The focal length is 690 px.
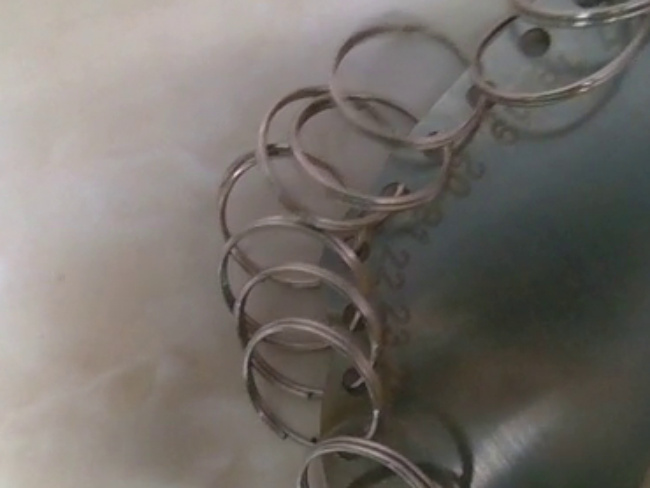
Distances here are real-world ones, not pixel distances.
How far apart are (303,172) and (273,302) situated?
0.069ft

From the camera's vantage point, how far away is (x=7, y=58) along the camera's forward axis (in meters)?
0.13

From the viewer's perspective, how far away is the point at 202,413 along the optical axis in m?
0.11

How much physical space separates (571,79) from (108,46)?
0.252 ft

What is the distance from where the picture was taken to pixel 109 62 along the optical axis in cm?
12.1

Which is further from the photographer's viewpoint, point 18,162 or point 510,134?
point 18,162

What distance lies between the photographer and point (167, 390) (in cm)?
11.4

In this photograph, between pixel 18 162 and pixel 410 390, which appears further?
pixel 18 162

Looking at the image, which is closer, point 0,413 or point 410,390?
point 410,390

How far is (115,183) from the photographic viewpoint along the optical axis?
12.0cm

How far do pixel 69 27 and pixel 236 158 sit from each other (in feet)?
0.13

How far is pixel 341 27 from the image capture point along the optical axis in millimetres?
109

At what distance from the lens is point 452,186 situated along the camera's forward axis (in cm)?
10.3

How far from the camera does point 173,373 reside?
11.4cm

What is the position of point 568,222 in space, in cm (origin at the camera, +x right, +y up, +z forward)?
(3.4, 0.3, 9.7)

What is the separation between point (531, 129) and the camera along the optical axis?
0.10 metres

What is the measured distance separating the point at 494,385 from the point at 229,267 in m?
0.04

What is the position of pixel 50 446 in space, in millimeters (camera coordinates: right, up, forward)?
(-49, -36, 120)

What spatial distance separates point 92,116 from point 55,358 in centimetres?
4.3

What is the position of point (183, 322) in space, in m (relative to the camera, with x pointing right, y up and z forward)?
(-0.023, -0.013, 0.114)

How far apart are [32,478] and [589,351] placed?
3.80 inches
